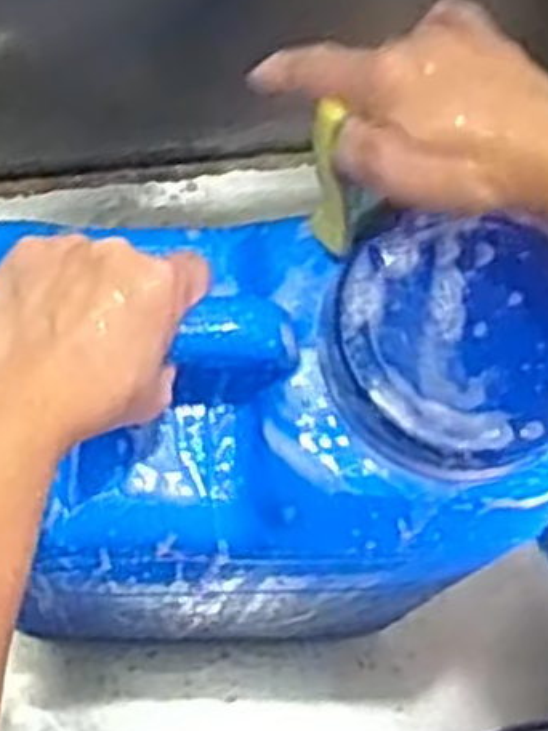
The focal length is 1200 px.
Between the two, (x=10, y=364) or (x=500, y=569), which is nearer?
(x=10, y=364)

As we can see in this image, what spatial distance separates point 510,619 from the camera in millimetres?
943

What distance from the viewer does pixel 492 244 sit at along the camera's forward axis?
1.802 ft

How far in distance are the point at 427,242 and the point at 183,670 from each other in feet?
1.562

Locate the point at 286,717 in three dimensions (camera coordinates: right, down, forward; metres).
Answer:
(0.010, 0.268, 0.904)

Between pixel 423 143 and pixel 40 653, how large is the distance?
55.1 cm

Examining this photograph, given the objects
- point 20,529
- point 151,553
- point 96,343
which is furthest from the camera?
point 151,553

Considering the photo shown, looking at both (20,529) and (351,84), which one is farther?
(351,84)

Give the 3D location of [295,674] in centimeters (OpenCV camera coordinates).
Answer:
(1.7, 23.5, 90.8)

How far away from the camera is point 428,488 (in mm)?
541

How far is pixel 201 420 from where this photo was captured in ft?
1.855

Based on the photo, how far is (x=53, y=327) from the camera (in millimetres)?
472

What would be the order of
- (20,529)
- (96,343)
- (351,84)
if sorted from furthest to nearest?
(351,84) > (96,343) > (20,529)

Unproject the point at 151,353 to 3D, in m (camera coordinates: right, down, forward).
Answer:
(-0.050, -0.005, 0.487)

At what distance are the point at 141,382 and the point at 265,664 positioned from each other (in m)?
0.478

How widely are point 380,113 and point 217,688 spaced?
0.534m

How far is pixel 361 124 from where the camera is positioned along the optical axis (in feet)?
1.655

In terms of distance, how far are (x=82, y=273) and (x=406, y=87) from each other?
0.148m

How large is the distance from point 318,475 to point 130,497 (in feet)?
0.293

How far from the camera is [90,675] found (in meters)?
0.891

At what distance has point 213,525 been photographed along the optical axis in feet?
1.853

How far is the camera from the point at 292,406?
0.547 meters

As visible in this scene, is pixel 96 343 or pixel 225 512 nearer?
pixel 96 343
